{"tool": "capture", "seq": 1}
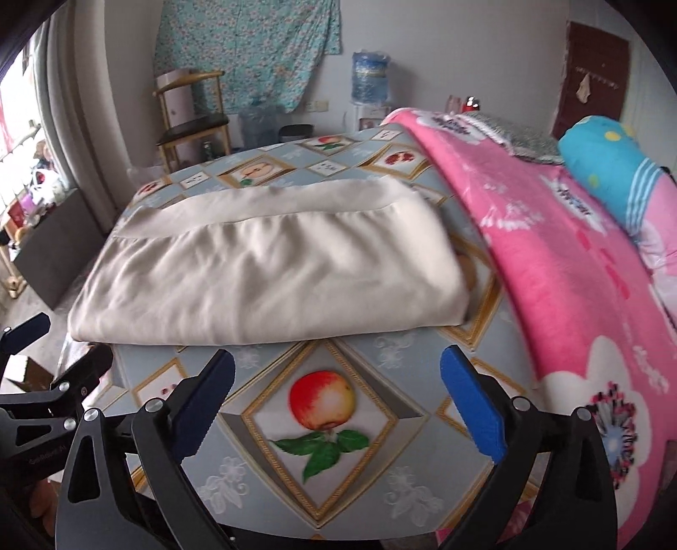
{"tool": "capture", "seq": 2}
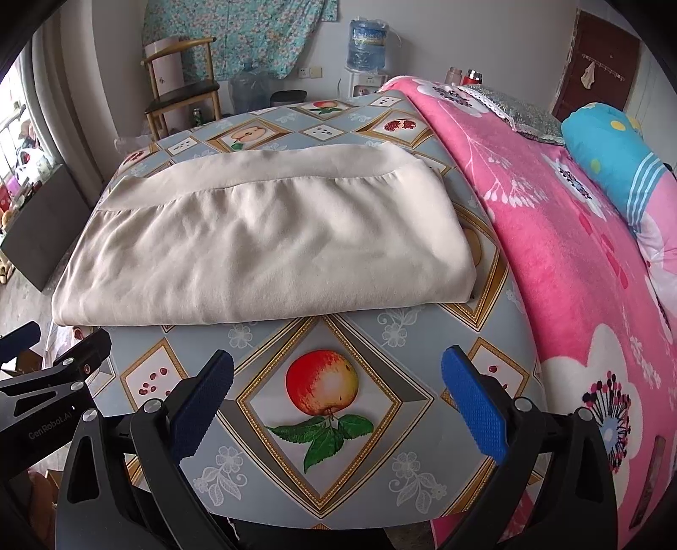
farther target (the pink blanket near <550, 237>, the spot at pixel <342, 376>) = pink blanket near <550, 237>
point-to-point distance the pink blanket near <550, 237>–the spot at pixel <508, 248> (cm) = 6.9
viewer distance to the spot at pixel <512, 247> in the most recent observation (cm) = 27.8
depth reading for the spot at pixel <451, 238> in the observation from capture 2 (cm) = 23.4
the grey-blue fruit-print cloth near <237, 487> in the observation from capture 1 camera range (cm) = 14.4
